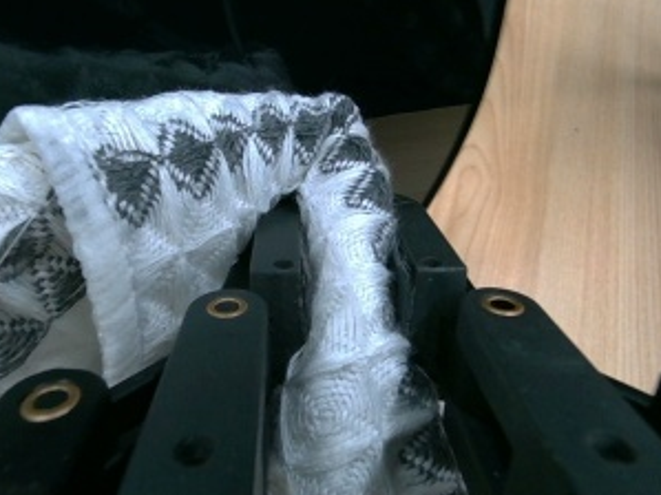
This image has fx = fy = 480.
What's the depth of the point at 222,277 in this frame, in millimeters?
Its depth is about 97 millimeters.
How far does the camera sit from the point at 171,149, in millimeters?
Somewhere near 87 millimeters.
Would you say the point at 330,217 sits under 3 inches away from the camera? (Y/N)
N
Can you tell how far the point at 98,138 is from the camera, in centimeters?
8.0 centimeters, roughly.
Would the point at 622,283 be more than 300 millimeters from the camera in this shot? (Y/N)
N
